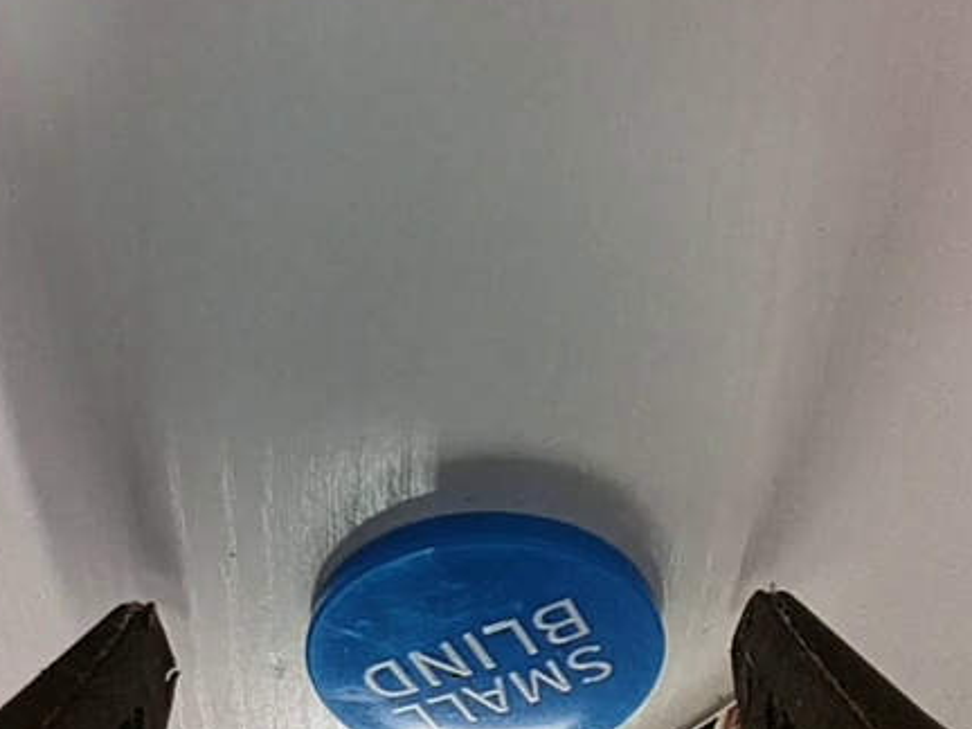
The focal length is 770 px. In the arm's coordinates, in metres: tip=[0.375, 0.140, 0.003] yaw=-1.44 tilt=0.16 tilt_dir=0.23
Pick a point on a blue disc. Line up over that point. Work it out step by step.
Blue disc: pixel (482, 637)
Spot straight below the gripper: (449, 651)
Gap right in the picture ≈ 0.004 m
Gap up in the picture ≈ 0.002 m
Picture right, in the arm's axes = (cos(yaw), sin(yaw)) = (cos(-1.44), sin(-1.44)) = (0.130, -0.991)
Picture up, in the arm's axes = (-sin(yaw), cos(yaw)) = (0.991, 0.130)
Move = gap right × picture right + gap up × picture up = 0.004 × (0.130, -0.991) + 0.002 × (0.991, 0.130) = (0.003, -0.004) m
Goal = tip + move = (0.375, 0.140) + (0.003, -0.004) = (0.378, 0.136) m
Length of the move = √(0.003² + (-0.004)²) = 0.005 m
Lined up before moving (within 0.02 m)? 0.005 < 0.02, so yes
